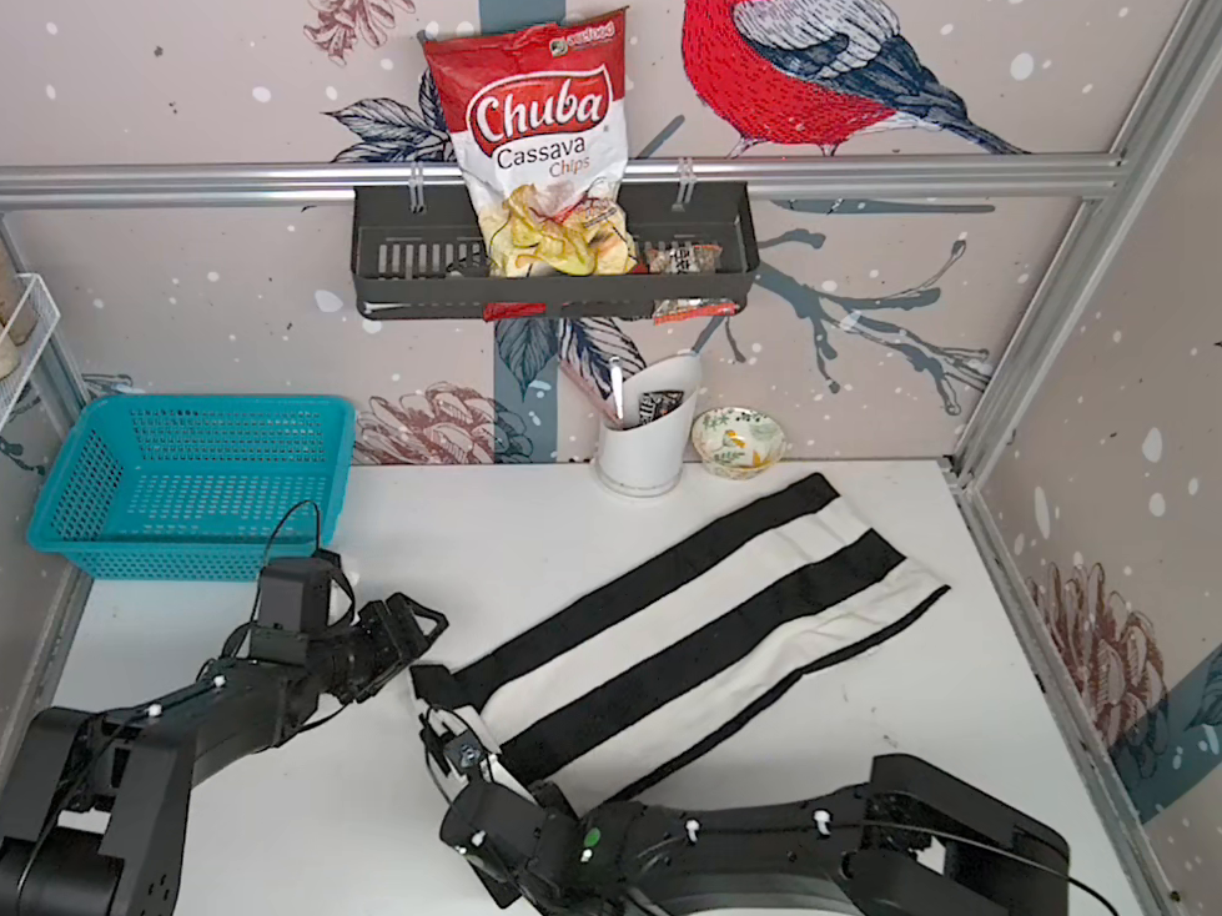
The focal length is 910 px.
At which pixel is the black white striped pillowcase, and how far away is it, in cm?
(588, 694), 100.2 cm
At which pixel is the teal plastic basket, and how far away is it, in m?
(144, 488), 1.233 m
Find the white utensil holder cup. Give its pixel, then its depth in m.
(640, 454), 1.159 m
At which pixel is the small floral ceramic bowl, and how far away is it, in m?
(729, 439), 1.260 m
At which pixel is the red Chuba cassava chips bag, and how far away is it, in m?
(537, 109), 0.807 m
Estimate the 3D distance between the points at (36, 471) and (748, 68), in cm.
93.6
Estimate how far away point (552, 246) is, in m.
0.876
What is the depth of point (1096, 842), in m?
0.914
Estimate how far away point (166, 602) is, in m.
1.097
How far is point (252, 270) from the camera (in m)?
1.067
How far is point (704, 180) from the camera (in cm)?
92.4
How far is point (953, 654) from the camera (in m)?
1.054
